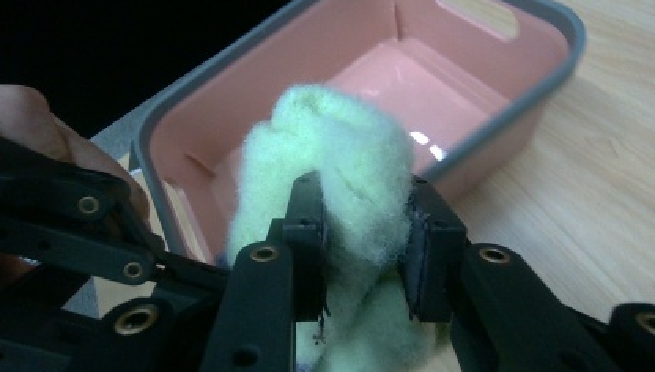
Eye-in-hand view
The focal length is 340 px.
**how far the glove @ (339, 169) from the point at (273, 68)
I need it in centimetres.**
24.5 centimetres.

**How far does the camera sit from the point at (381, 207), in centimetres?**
8.3 centimetres.

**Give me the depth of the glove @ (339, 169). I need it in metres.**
0.085 metres.

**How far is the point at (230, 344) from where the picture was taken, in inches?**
1.8 inches.

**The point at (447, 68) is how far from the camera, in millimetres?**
305 millimetres.

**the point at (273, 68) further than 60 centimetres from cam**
No.

